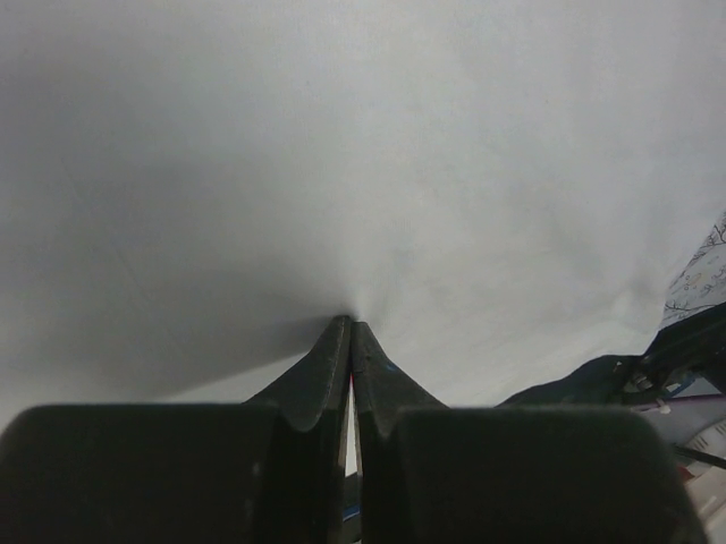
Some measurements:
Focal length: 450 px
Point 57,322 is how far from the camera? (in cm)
11 centimeters

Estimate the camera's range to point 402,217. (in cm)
13 centimeters

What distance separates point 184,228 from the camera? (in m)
0.10 meters

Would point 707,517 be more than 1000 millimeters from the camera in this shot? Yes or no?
no

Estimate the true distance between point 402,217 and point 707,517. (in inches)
32 inches

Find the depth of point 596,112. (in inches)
5 inches

